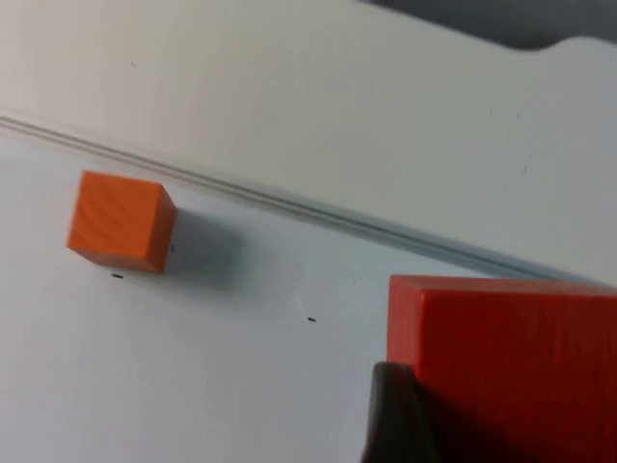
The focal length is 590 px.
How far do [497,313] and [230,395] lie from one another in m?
0.318

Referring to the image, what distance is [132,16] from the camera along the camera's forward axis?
43.5 cm

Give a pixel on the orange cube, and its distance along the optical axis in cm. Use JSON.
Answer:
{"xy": [121, 220], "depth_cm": 35.9}

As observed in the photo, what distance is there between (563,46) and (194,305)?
33.6 centimetres

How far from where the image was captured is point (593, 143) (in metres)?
0.439

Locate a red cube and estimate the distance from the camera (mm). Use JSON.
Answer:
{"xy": [500, 337], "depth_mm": 105}

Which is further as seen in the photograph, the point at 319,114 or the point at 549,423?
the point at 319,114

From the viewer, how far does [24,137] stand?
41.6cm

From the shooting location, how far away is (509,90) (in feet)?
1.447

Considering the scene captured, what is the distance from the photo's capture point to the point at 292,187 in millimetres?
424

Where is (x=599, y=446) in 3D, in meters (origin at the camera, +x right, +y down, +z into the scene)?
(0.052, 0.035, 0.106)

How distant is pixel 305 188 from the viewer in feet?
1.392

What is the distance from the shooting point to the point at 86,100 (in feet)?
1.398

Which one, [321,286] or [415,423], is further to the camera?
[321,286]

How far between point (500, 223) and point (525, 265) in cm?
3.5

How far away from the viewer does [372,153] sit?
430 millimetres

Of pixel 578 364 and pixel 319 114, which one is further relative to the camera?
pixel 319 114

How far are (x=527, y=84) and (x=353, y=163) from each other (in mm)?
145

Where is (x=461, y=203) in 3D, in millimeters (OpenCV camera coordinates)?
(112, -33, 428)
